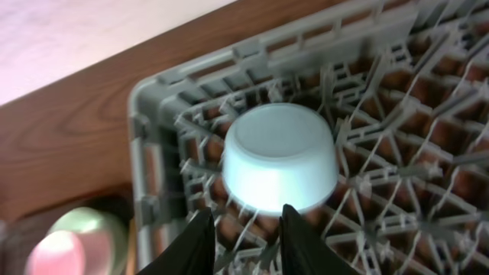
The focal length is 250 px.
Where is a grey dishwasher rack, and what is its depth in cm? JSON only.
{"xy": [153, 114], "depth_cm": 31.1}
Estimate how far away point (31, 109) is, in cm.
50.7
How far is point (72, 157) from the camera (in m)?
0.44
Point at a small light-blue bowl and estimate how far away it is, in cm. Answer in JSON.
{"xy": [279, 156], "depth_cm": 20.4}
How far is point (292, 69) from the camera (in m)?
0.30
